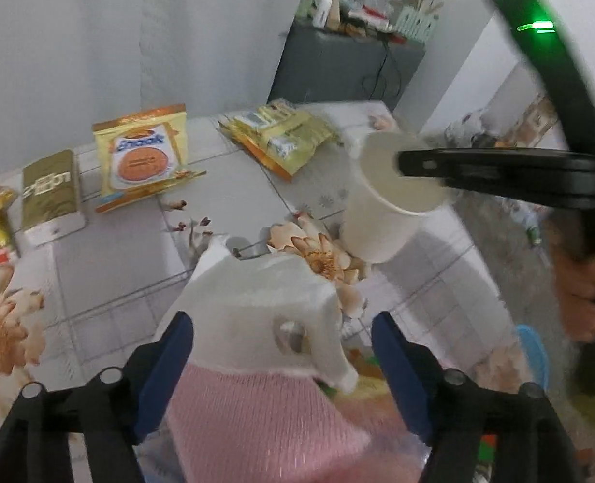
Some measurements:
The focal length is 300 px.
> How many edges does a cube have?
A cube has twelve edges.
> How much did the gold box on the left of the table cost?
I can't tell from the photo.
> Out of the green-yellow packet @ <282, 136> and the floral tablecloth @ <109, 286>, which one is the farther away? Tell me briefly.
The green-yellow packet lies farther out.
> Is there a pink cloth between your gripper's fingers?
Yes, there is.
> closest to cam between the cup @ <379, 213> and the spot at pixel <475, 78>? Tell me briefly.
The cup @ <379, 213> is nearer the lens.
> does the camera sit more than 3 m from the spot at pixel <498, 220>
no
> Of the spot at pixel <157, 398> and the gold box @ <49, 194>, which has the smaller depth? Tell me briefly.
The spot at pixel <157, 398> is in front.
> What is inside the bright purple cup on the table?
The cup on the table is white, not purple, and I can't see anything in it.
